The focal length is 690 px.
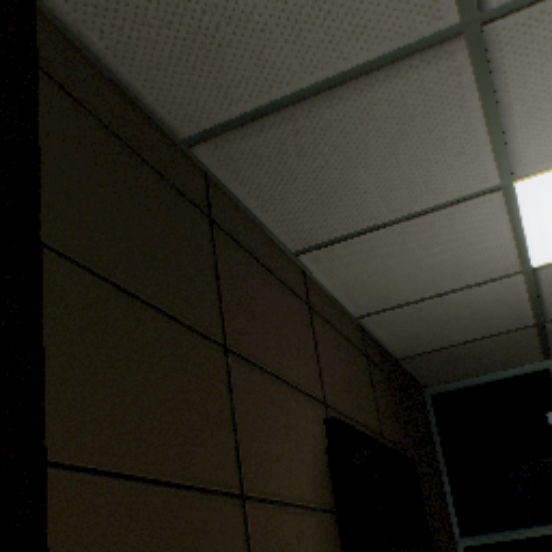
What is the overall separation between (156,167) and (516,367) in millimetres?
4232

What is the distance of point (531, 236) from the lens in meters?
3.45

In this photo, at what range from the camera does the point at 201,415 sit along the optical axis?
2.01 metres

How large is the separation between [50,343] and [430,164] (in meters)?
1.78

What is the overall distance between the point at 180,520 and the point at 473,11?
65.1 inches

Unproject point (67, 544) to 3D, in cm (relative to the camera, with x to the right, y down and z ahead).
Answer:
(-42, 54, 132)

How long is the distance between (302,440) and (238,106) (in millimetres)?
1308

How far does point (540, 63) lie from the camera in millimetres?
2334

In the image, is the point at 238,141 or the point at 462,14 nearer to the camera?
the point at 462,14

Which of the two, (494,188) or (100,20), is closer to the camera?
(100,20)

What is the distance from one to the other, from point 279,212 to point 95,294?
135 cm

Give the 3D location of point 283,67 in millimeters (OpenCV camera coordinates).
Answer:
(18, -613, 2177)

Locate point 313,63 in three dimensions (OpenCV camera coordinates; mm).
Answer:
(109, -626, 2182)

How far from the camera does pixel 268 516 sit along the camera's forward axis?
2.22 m

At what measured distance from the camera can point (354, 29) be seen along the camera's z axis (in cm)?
208

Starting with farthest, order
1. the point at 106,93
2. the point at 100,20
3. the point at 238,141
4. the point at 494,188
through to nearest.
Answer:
the point at 494,188, the point at 238,141, the point at 106,93, the point at 100,20

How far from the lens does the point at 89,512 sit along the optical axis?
4.61ft

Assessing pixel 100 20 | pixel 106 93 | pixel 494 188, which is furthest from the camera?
pixel 494 188

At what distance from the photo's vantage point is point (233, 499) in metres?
2.03

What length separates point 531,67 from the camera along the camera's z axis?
2.35 meters

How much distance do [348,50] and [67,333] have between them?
1.21 metres

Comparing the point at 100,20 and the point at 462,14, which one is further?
the point at 462,14

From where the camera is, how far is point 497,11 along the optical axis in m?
2.13
